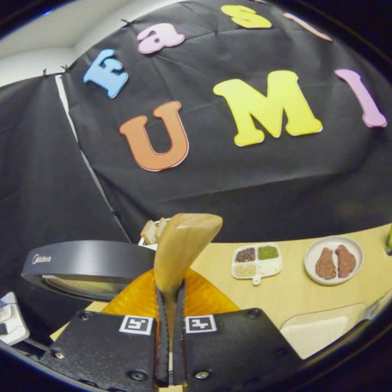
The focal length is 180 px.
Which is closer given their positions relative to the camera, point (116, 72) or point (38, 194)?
point (116, 72)

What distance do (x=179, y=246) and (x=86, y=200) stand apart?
85.5 centimetres

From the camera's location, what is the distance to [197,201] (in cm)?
74.5

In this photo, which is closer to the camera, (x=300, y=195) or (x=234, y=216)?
(x=300, y=195)

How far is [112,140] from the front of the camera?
0.741 m

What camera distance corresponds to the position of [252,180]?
0.642 m

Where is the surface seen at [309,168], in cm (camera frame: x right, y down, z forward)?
(42.5, -11.4, 54.0)

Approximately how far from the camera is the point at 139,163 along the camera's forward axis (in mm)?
754

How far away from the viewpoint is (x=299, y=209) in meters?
0.606

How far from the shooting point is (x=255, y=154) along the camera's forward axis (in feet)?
1.993

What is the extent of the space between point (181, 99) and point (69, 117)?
68.2cm

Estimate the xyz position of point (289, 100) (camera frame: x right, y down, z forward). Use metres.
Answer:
(0.363, -0.384, 0.474)

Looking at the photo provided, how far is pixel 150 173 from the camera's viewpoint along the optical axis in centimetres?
76.4

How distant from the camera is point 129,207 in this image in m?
0.870

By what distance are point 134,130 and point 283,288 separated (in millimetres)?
872

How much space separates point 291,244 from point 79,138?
44.80 inches

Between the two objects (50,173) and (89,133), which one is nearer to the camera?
(50,173)
